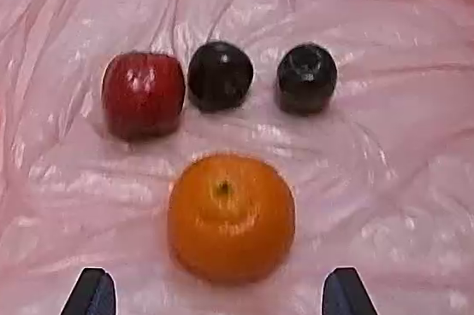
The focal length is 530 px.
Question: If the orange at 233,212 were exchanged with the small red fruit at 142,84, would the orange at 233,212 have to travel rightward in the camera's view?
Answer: No

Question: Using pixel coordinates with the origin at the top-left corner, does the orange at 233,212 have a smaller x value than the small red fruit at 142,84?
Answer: No

